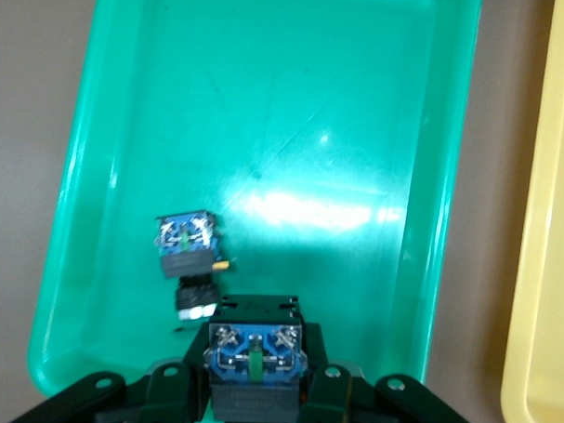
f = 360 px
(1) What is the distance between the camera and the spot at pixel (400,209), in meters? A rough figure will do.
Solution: 0.24
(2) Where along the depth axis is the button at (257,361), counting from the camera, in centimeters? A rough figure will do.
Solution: 12
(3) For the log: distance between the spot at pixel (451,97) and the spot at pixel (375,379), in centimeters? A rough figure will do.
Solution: 19
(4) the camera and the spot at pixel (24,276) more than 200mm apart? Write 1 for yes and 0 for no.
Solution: 1
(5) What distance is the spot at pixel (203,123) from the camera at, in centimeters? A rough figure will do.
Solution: 26
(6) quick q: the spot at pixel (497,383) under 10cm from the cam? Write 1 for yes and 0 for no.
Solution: 0
